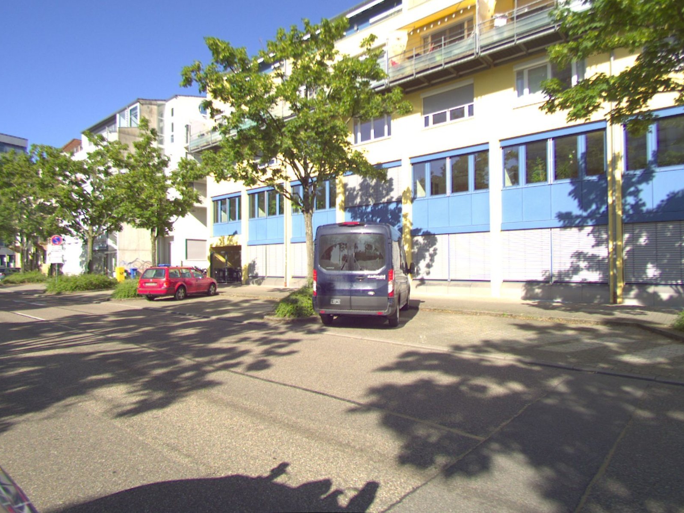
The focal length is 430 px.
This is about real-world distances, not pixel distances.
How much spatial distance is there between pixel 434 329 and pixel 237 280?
22464 mm

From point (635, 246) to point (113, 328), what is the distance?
16.0 m

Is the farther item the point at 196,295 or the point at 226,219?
the point at 226,219

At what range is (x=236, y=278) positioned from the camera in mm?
27727

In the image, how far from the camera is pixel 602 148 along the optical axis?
15.0 m

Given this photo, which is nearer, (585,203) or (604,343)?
(604,343)

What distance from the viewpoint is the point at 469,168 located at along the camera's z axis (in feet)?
72.7

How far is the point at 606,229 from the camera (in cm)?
1481

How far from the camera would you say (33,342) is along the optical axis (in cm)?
855

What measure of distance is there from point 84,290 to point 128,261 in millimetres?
16017

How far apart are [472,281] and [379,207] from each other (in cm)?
563

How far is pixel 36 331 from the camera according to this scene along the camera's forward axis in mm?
10215

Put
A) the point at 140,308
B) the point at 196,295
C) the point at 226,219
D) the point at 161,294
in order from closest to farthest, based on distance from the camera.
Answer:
the point at 140,308 < the point at 161,294 < the point at 196,295 < the point at 226,219

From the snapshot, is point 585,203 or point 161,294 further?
point 161,294

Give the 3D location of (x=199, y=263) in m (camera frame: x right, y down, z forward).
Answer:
(-14.89, 0.74, 43.79)

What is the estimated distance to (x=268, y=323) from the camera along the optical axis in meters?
11.5

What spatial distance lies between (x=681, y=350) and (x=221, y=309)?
12669 mm

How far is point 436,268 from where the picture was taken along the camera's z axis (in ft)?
61.7

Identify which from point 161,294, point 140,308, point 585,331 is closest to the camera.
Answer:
point 585,331

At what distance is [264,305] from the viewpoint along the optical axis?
16.3m

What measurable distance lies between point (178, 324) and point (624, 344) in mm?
10306

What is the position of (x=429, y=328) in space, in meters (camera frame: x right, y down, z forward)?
(2.14, 1.71, 10.56)

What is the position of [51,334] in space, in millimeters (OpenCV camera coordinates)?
(-6753, 1759, 9680)
